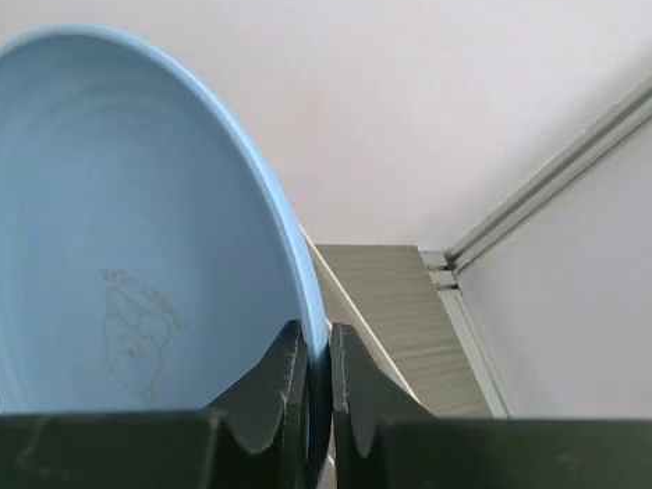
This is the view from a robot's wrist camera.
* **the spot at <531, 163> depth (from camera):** 64.6 centimetres
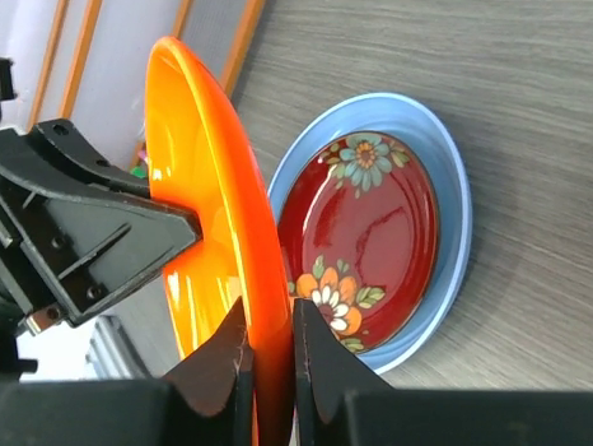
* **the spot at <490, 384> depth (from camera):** 28.5 centimetres
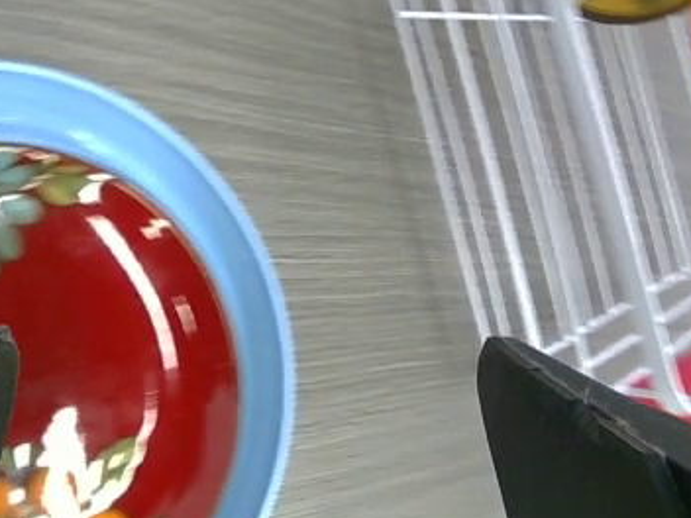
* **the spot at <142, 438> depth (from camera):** 26.2 centimetres
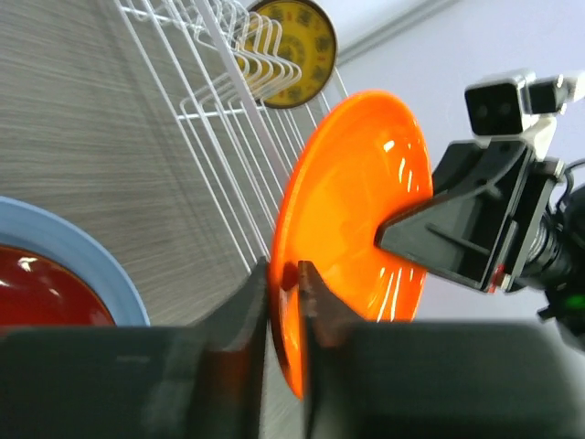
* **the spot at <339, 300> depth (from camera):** 9.8 centimetres
